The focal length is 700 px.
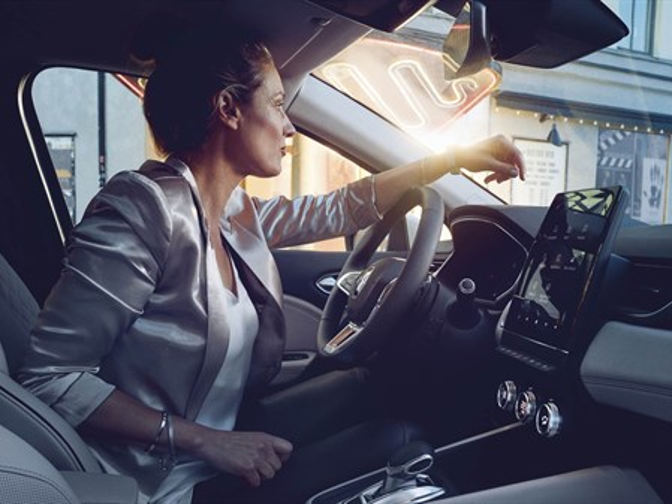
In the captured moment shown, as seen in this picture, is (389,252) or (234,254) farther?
(389,252)

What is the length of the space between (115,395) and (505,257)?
0.89 meters

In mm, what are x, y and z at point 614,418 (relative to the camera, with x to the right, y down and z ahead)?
(482, 288, 1236)

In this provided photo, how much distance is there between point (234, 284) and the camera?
1.32 meters

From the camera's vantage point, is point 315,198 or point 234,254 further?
point 315,198

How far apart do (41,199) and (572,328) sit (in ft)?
5.41

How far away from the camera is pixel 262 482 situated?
1.28m

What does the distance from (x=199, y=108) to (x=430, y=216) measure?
18.5 inches

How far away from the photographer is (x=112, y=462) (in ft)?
3.92

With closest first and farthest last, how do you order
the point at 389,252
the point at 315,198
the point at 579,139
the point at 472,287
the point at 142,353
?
the point at 142,353
the point at 472,287
the point at 315,198
the point at 389,252
the point at 579,139

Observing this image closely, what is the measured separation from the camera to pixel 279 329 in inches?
54.5

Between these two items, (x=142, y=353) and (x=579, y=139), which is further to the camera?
(x=579, y=139)

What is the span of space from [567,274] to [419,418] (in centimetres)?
48

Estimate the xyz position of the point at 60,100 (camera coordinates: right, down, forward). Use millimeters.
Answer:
(-1593, -875, 3984)

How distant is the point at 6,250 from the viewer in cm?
197

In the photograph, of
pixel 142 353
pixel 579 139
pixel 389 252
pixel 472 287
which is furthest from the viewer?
pixel 579 139

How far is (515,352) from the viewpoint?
50.9 inches

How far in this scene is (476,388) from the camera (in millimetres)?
1486

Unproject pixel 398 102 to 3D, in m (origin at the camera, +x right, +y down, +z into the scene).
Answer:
(0.25, -0.60, 2.82)

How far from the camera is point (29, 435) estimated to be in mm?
1066

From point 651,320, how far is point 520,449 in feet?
1.37

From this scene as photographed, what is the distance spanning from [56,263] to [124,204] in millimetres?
1093

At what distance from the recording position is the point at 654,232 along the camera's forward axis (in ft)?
4.29
